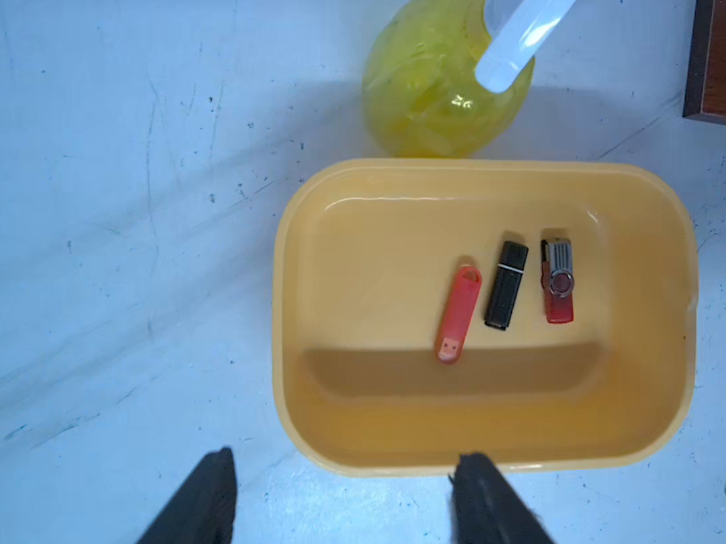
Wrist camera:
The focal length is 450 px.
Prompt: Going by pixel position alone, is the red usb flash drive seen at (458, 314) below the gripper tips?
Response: No

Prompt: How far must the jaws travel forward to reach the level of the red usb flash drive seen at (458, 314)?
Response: 18.7 centimetres

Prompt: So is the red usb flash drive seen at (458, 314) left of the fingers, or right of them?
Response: Right

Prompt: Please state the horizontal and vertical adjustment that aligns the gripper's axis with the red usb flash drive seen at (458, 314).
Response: 7.1 centimetres right and 10.3 centimetres down

